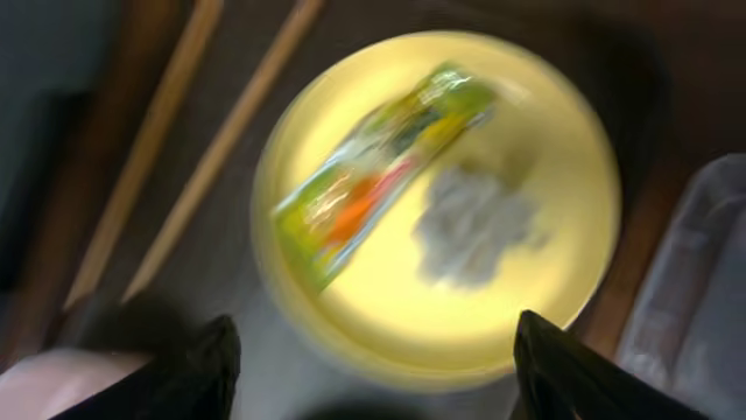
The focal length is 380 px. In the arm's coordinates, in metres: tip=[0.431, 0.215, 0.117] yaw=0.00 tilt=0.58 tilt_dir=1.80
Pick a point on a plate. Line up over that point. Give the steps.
Plate: pixel (423, 336)
Spot straight below the gripper: (401, 299)
Gap right in the image ≈ 0.012 m
Gap up in the image ≈ -0.020 m
Image right, in the arm's axes = (cos(yaw), sin(yaw)) = (cos(0.00), sin(0.00)) = (1.000, 0.000)
Image up, in the arm's axes = (-sin(yaw), cos(yaw)) = (0.000, 1.000)
Move = gap right · image right + gap up · image up = 0.012 · (1.000, 0.000) + (-0.020) · (0.000, 1.000) = (0.012, -0.020) m
Goal = tip + move = (0.431, 0.215) + (0.012, -0.020) = (0.443, 0.195) m
Distance to move = √(0.012² + (-0.020)²) = 0.023 m
Lined up already (within 0.02 m)? 0.023 ≥ 0.02, so no
